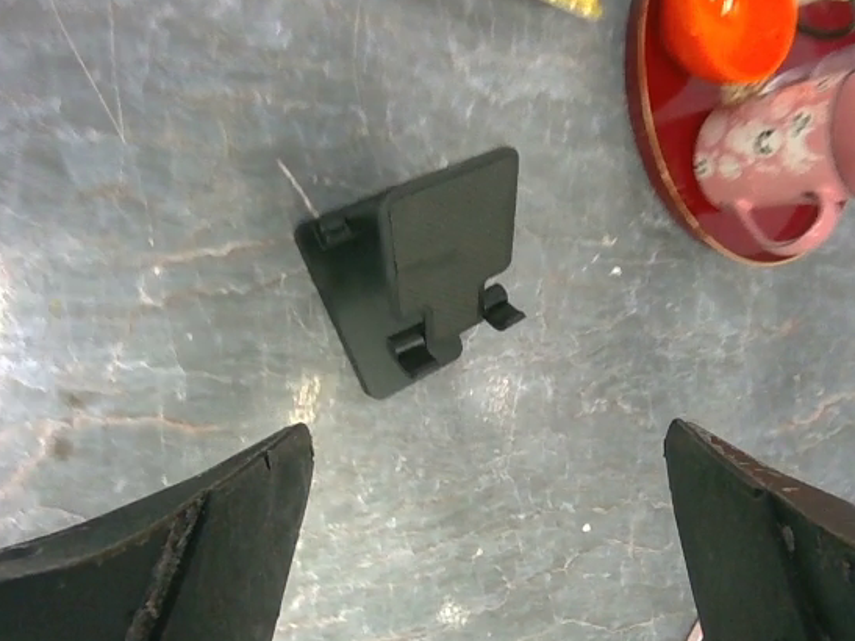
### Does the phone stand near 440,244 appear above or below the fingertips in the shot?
above

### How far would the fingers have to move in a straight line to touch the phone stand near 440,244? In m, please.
0.135 m

